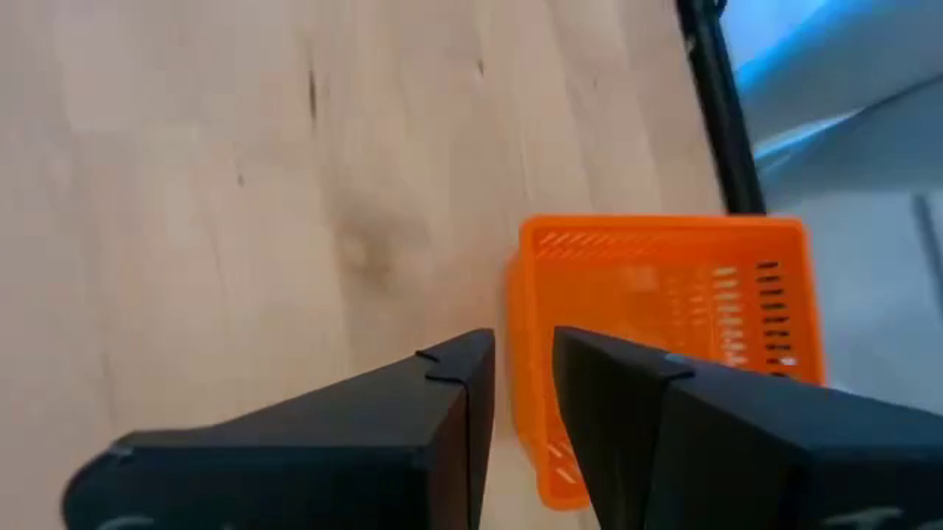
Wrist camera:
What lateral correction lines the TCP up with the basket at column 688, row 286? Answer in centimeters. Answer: Probably 12.7 cm to the right.
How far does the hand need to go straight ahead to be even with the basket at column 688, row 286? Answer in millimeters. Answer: Close to 186 mm.
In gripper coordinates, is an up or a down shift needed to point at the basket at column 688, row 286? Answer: You'd move down.
